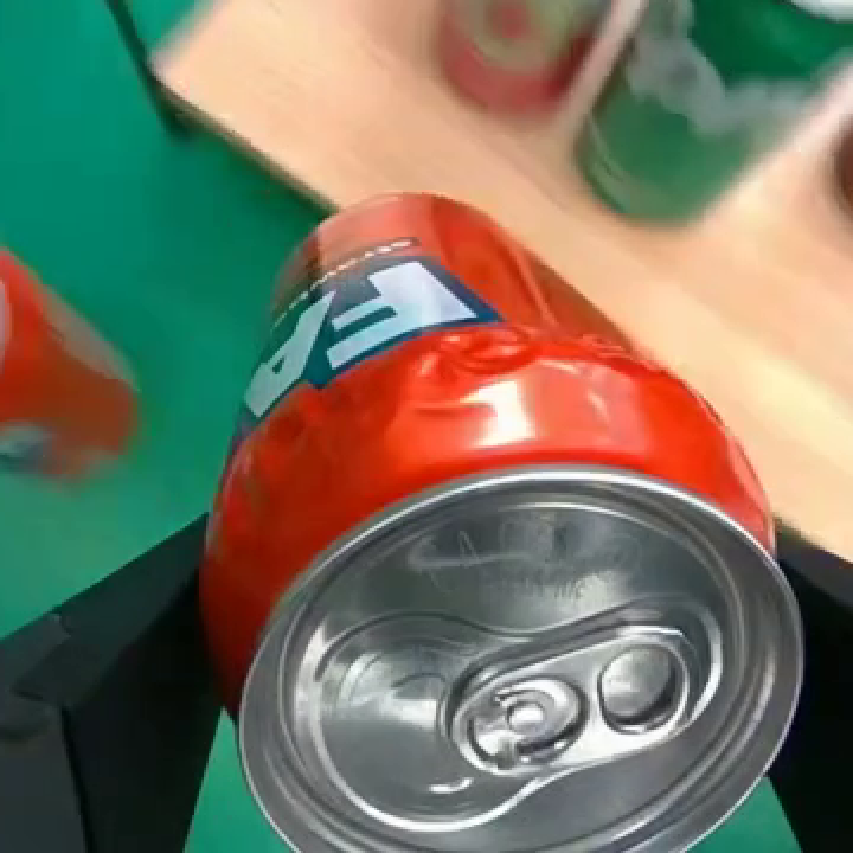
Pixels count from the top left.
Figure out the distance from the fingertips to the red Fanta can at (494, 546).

Around 44 mm.

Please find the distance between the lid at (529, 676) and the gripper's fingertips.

Around 37 mm.

